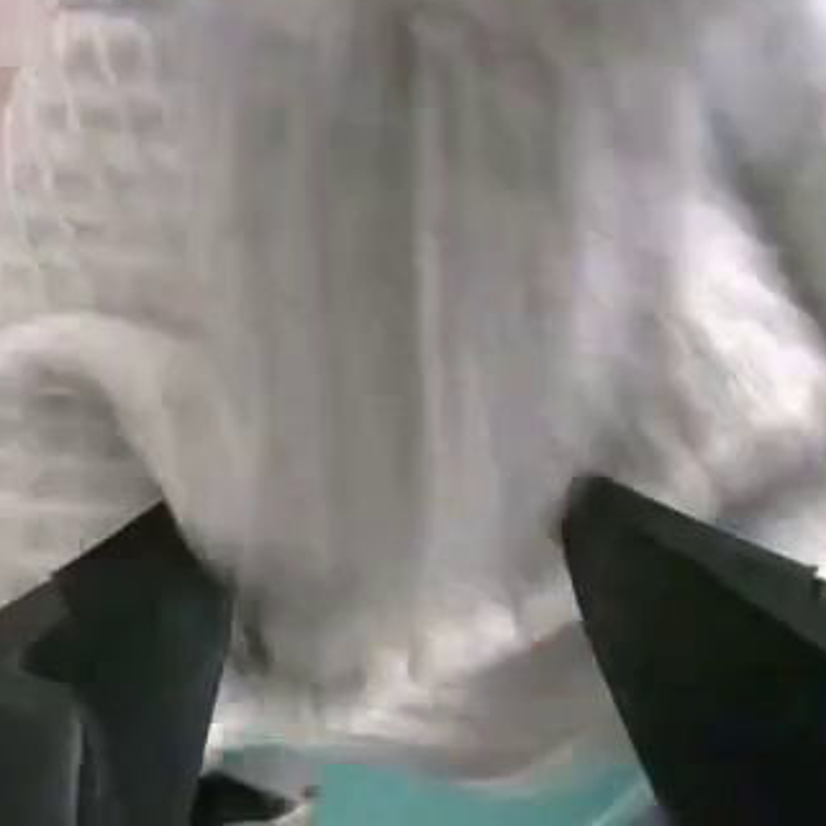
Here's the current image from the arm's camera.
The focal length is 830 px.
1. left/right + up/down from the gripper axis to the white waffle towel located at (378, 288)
0.6 cm left; 2.8 cm up
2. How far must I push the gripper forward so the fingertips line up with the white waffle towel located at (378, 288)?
0.6 cm
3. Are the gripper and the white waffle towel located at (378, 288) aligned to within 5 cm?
yes
